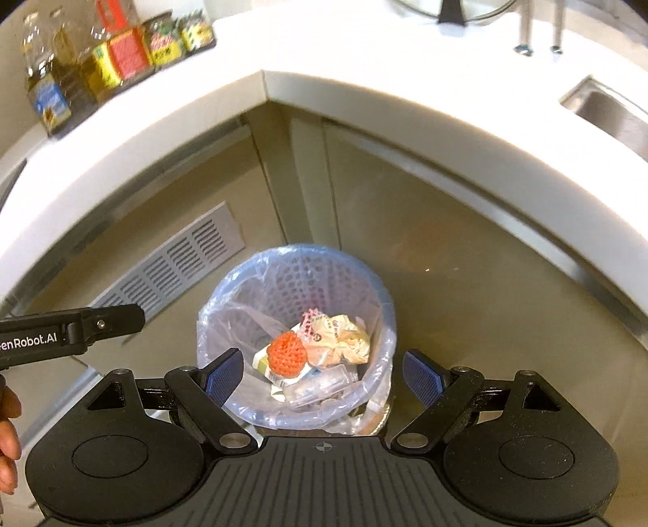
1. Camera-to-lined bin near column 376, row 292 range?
36 cm
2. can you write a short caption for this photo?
a robot gripper hovers over a bin of rubbish in a kitchen.
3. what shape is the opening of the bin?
the bin's opening is round.
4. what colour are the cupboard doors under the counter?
they're a beige, tan sort of colour.
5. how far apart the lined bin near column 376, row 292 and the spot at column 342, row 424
17 cm
